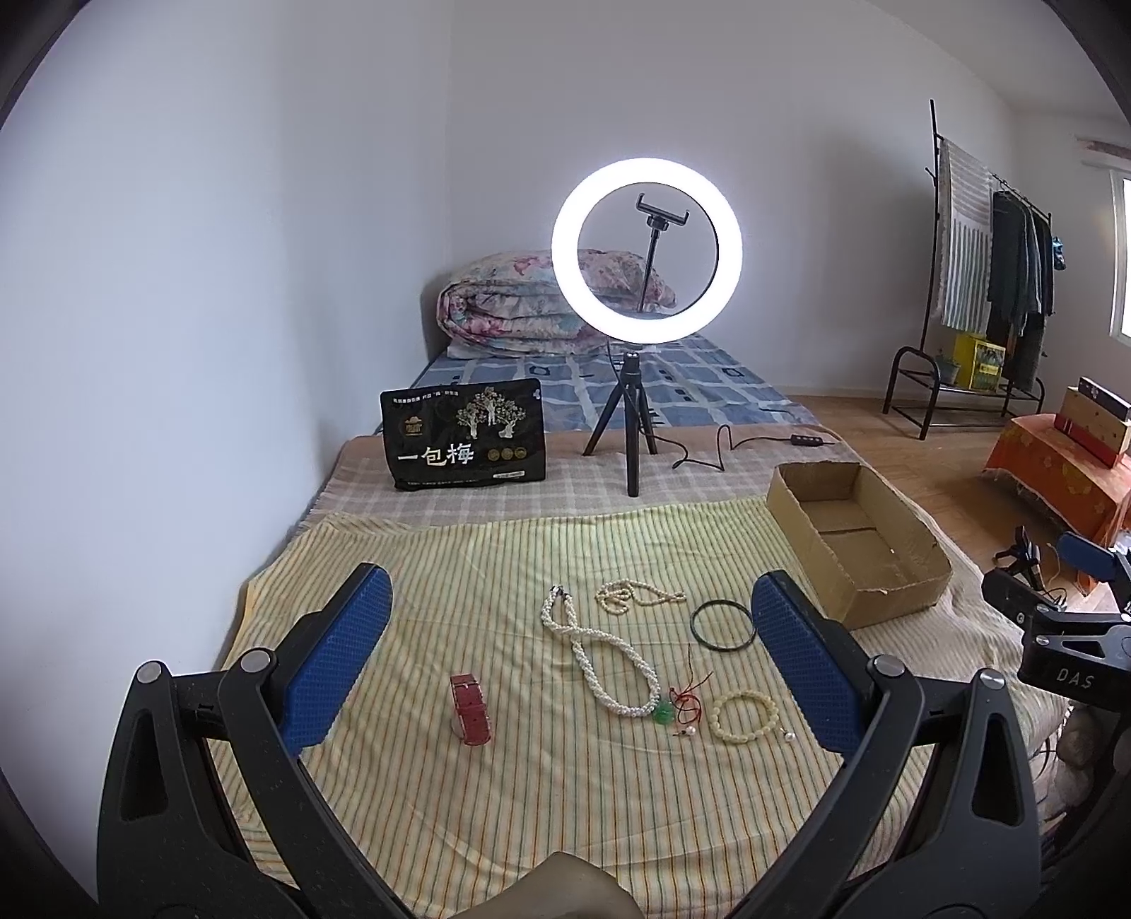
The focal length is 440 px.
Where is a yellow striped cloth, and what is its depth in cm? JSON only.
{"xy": [583, 770], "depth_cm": 26.6}
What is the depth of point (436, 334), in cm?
142.1
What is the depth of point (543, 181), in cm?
153.4
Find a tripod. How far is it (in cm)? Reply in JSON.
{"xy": [630, 384], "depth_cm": 62.9}
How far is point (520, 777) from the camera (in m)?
0.260
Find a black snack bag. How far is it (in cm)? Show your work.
Position in the image: (445, 435)
Endpoints: (384, 442), (543, 428)
Span in the image = √((543 − 384)² + (442 − 428)²) = 160 px
Physical span ≈ 23.5 cm
Distance from the camera = focal length × physical span ÷ span in the image = 440 × 23.5 ÷ 160 = 64.6 cm
